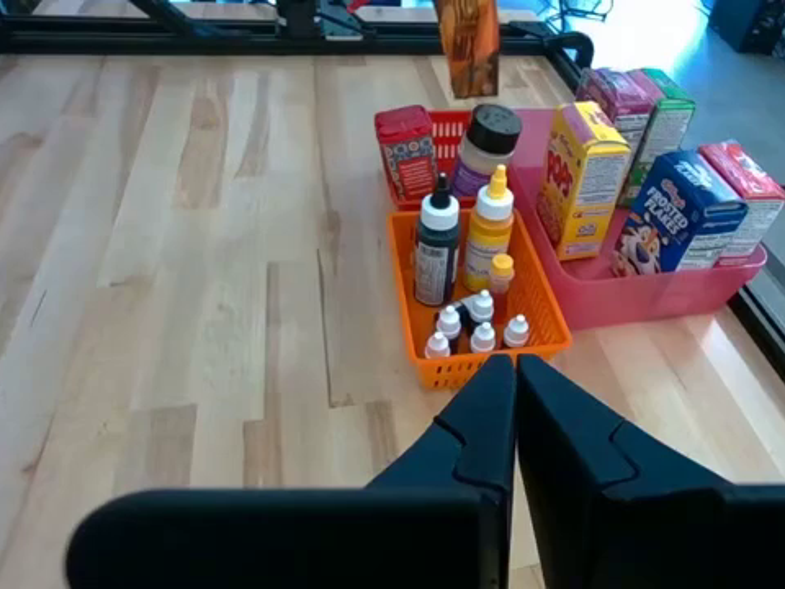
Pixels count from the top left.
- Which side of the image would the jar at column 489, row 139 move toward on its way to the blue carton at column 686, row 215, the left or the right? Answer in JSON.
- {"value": "right"}
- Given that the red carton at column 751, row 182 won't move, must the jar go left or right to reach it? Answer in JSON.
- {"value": "right"}
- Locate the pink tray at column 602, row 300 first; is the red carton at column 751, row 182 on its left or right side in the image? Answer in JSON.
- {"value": "right"}
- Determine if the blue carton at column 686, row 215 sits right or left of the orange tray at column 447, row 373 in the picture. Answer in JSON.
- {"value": "right"}
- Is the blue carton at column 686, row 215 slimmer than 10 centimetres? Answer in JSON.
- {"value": true}
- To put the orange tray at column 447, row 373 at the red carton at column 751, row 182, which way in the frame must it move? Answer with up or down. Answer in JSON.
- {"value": "up"}
